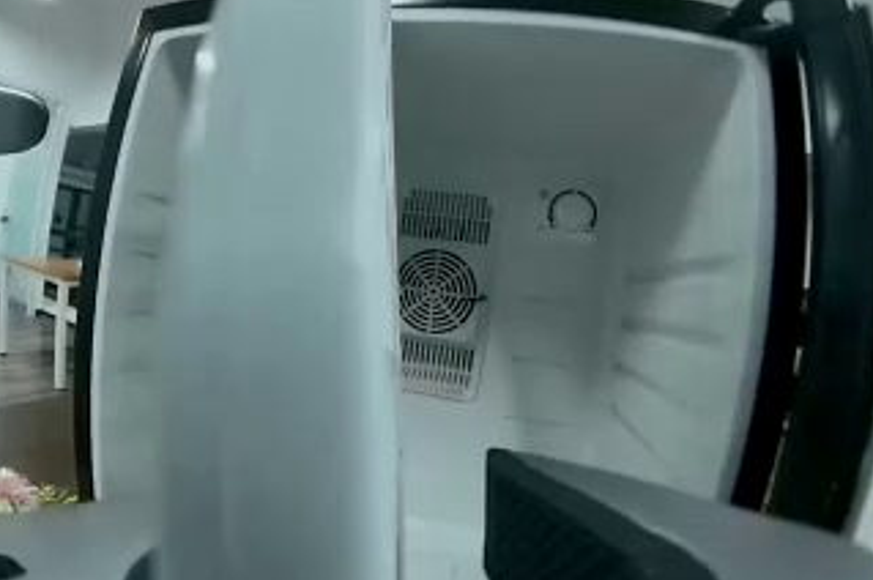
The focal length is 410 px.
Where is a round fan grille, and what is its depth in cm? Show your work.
Pixel: (439, 288)
Opposite edges: (439, 250), (439, 332)
Size in pixels = 332 - 250 = 82 px
Actual size ≈ 7.8 cm
Distance from the camera = focal length · actual size / size in pixels = 410 · 7.8 / 82 = 39.0 cm
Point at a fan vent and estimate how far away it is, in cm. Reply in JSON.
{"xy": [444, 217], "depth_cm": 39.7}
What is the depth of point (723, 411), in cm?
16.9
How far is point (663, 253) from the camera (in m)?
0.267
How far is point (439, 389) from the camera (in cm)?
38.3
